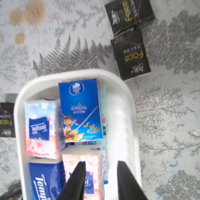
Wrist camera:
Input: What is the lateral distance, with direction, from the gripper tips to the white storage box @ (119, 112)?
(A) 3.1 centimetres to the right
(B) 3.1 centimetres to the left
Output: (A)
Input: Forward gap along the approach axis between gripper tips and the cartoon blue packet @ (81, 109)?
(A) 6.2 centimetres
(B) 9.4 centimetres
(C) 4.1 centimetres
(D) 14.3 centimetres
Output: (A)
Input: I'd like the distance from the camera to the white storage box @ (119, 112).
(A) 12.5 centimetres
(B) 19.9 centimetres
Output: (B)
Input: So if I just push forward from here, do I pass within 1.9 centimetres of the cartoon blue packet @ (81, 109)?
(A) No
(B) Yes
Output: (A)
